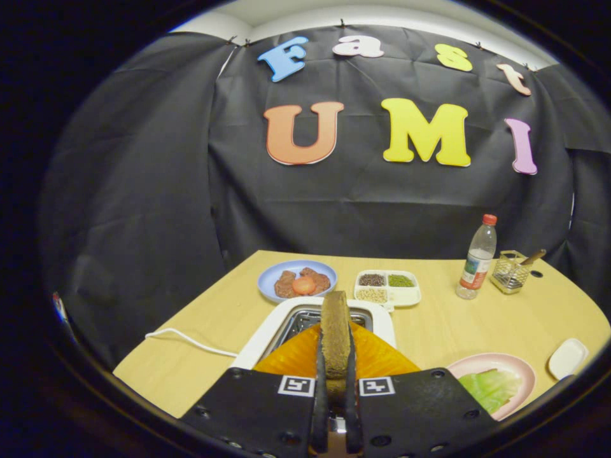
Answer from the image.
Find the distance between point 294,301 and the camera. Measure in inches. 8.0 inches
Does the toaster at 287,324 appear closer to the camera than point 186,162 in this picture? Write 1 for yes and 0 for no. 1
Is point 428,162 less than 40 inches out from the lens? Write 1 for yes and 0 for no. 1
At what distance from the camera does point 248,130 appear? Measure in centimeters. 73.8 centimeters
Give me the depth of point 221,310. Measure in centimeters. 42.7 centimeters
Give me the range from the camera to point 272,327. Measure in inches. 6.4 inches
